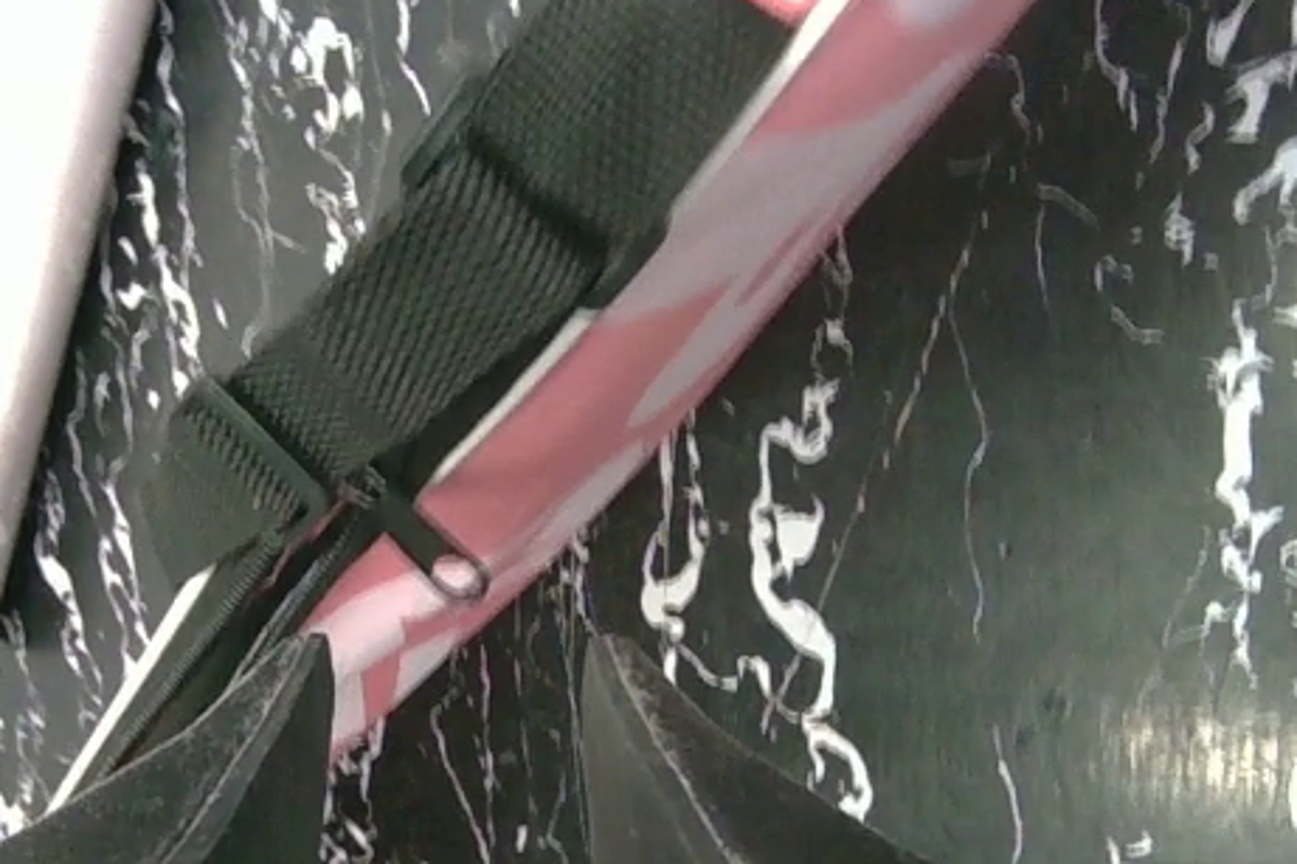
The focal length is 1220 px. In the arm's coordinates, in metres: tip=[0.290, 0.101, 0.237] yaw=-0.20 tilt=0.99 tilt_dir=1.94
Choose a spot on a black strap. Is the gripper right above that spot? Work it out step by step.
Black strap: at (569, 142)
Spot straight below the gripper: (999, 521)
Offset right in the picture ~ 0.021 m (measured parallel to the ground, though from here the point appears left of the landing spot)
Offset up in the picture ~ 0.059 m
Picture right, in the arm's axes = (cos(yaw), sin(yaw)) = (cos(-0.20), sin(-0.20)) = (0.980, -0.199)
Picture up, in the arm's axes = (-sin(yaw), cos(yaw)) = (0.199, 0.980)
Move = offset right * picture right + offset up * picture up = 0.021 * (0.980, -0.199) + 0.059 * (0.199, 0.980) = (0.032, 0.054) m
Goal = tip + move = (0.290, 0.101) + (0.032, 0.054) = (0.322, 0.155) m
Distance to move = sqrt(0.032**2 + 0.054**2) = 0.063 m
Lined up (within 0.02 m)? 0.063 >= 0.02, so no
